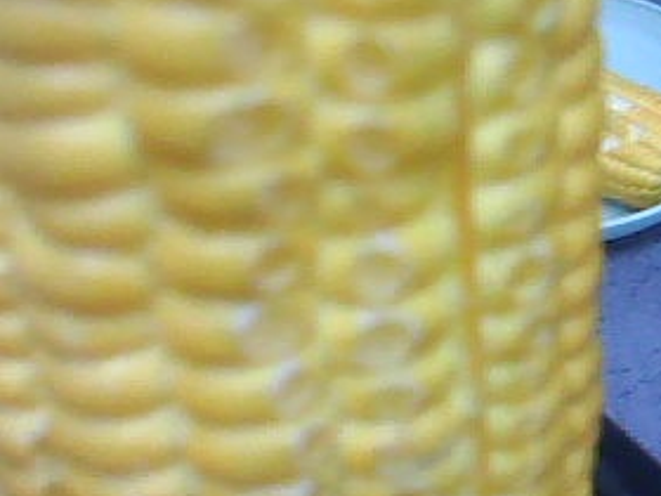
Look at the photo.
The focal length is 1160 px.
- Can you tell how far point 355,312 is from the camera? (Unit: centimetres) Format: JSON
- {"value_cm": 7.8}
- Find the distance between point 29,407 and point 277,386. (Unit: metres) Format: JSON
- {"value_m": 0.018}
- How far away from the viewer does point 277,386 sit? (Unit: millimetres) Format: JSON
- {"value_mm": 79}
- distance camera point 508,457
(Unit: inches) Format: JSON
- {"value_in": 3.4}
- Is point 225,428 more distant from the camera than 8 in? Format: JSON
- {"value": false}
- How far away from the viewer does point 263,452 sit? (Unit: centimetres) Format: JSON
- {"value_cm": 8.1}
